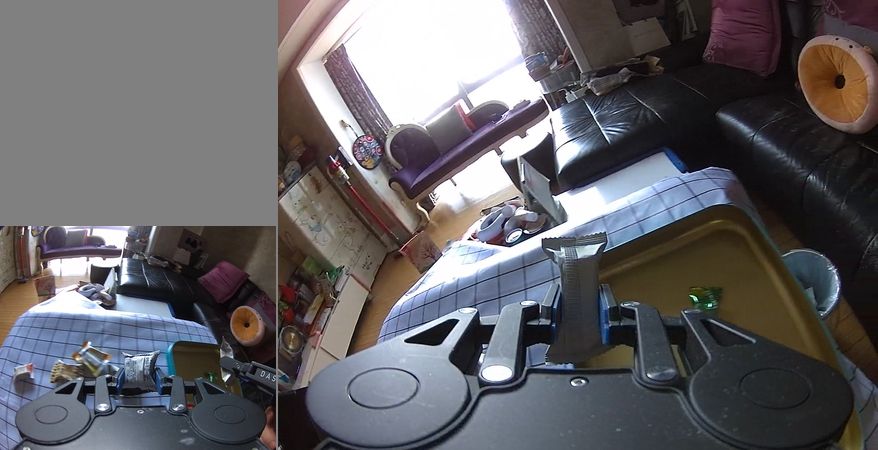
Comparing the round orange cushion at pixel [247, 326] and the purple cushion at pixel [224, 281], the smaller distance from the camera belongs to the round orange cushion.
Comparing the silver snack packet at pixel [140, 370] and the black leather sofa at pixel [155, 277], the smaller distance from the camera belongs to the silver snack packet.
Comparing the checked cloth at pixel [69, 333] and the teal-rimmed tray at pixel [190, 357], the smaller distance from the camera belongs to the checked cloth.
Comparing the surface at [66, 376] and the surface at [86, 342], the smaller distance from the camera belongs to the surface at [66, 376].
